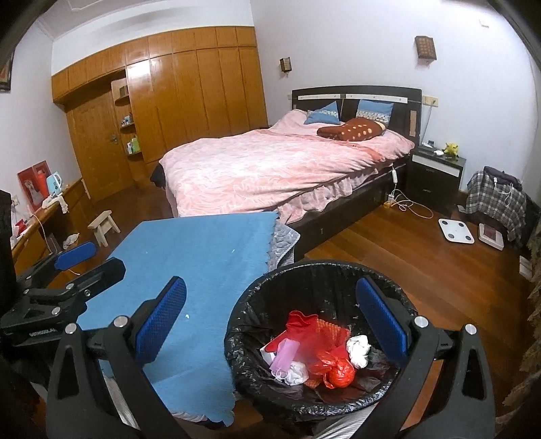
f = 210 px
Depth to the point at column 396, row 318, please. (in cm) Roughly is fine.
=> 7 centimetres.
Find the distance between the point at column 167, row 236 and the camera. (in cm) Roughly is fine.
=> Around 65 centimetres.
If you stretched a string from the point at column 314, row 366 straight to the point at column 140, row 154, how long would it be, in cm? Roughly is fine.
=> Straight line: 356 centimetres.
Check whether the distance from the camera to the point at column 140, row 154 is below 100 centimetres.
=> no
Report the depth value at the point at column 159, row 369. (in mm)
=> Close to 267 millimetres.
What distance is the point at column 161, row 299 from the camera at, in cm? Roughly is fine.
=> Somewhere near 9 centimetres.
